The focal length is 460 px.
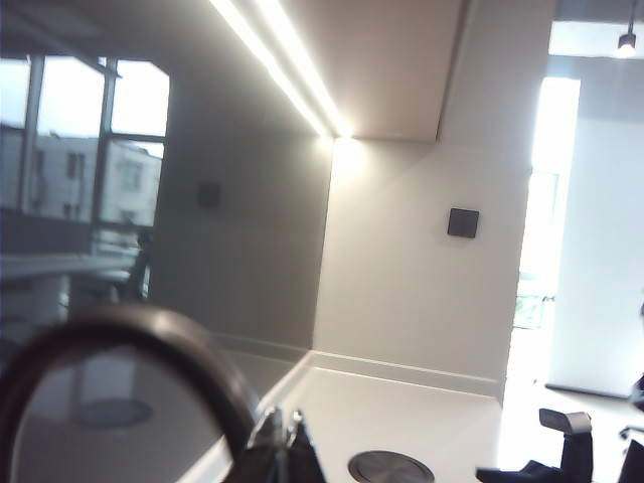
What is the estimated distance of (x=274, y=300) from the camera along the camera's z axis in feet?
3.548

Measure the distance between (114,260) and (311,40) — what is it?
499mm

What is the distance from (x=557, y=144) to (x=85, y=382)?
393.7 cm

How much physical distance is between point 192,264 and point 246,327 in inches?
10.99

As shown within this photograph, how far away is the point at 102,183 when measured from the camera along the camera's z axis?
1.581ft

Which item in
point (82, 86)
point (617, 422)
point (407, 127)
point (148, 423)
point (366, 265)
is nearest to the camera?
point (82, 86)

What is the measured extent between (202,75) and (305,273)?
0.742 m

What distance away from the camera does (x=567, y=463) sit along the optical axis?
51.4 cm

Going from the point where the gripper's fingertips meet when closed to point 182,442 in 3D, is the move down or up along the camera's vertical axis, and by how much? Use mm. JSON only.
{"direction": "down", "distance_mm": 270}

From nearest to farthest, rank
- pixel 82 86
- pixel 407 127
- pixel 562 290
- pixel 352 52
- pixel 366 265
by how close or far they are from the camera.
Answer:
1. pixel 82 86
2. pixel 352 52
3. pixel 407 127
4. pixel 366 265
5. pixel 562 290

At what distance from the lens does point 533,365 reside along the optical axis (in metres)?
3.763

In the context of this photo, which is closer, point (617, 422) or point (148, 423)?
point (148, 423)

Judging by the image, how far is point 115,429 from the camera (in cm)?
55.0

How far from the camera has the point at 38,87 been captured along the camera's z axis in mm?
389

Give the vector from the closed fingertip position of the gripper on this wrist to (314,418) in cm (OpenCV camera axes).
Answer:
(-3.0, 38.3, 100.4)

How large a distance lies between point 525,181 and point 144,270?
1.126 metres

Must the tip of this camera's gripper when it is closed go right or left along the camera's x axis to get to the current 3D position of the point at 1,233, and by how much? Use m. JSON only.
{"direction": "left", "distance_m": 0.254}

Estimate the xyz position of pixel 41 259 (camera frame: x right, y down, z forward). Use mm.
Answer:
(-259, 15, 412)

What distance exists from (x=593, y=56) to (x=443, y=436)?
3.658 meters

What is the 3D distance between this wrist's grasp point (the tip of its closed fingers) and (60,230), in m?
0.418

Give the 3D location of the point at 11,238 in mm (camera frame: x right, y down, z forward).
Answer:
(-262, -3, 377)

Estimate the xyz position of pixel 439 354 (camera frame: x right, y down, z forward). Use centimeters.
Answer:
(33.2, 34.3, 140.0)

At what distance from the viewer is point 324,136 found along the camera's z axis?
1383mm

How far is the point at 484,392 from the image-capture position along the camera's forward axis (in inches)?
53.69

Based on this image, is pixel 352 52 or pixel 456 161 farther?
pixel 456 161

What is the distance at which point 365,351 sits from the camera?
4.774 ft

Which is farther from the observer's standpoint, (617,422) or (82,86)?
(617,422)
